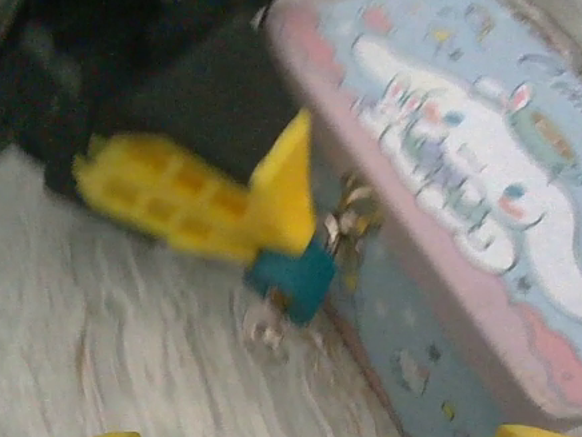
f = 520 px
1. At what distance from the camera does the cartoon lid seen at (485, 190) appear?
16.7 centimetres
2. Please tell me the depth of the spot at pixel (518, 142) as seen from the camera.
18.6 centimetres
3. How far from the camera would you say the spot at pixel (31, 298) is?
18.9 centimetres
